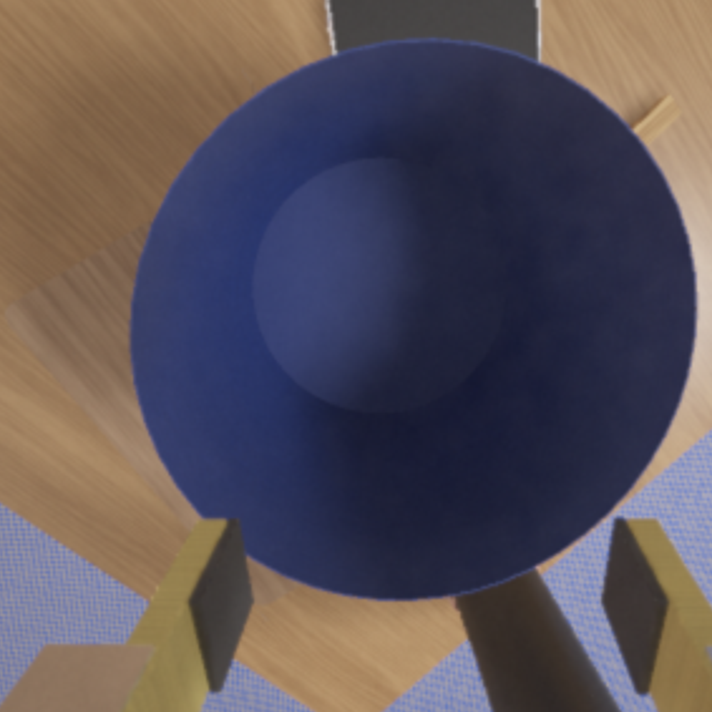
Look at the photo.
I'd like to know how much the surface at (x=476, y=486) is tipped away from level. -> 84 degrees
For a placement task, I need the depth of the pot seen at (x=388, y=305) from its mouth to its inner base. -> 18.6cm
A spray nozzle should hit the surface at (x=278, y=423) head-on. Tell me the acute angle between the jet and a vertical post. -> 79 degrees
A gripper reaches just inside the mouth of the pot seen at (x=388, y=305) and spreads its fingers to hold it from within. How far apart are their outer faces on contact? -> 24.6cm
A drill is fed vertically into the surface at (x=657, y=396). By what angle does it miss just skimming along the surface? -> 0 degrees
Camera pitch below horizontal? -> 74 degrees
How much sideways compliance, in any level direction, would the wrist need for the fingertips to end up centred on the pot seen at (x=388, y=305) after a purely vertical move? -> 3.1cm
